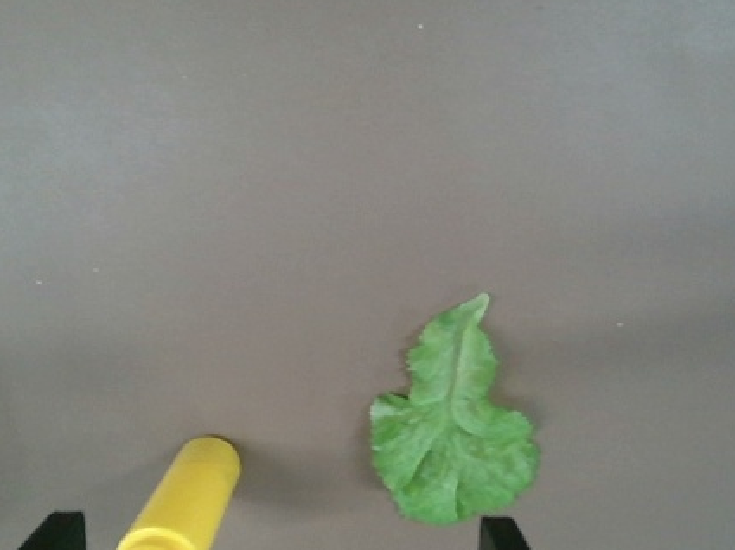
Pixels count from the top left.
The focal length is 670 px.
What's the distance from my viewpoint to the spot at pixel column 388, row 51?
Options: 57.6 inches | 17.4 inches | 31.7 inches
17.4 inches
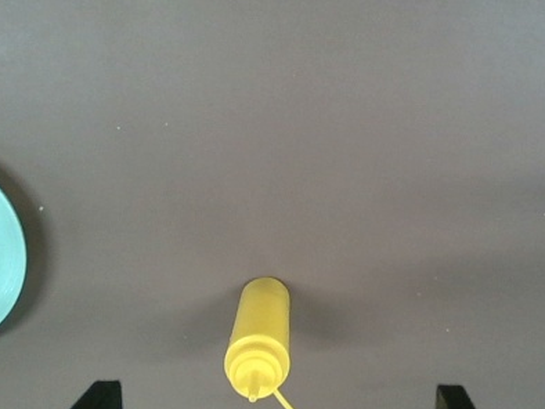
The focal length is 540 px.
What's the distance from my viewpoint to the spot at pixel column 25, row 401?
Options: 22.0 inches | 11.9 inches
22.0 inches
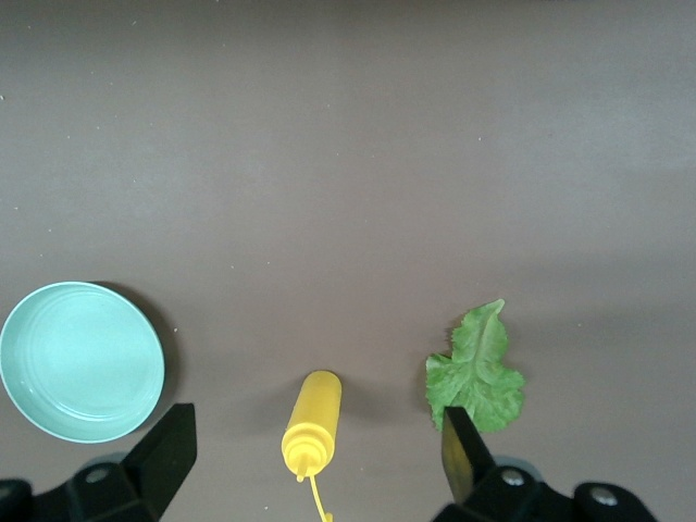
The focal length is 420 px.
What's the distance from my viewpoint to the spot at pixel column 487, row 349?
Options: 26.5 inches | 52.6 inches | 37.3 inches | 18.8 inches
18.8 inches
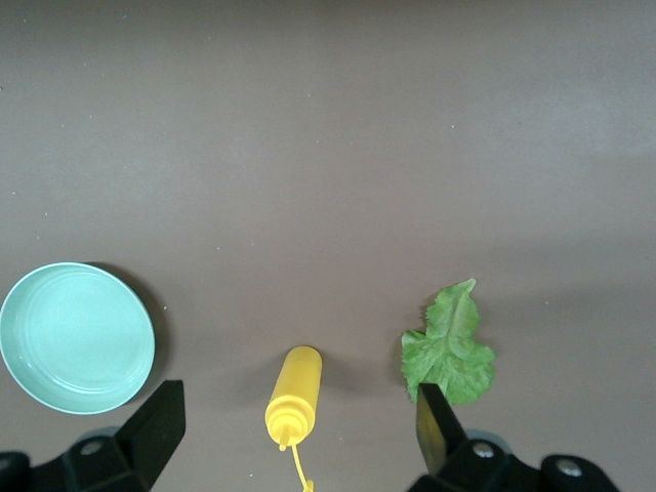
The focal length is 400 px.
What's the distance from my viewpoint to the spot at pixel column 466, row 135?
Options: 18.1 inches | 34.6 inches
18.1 inches
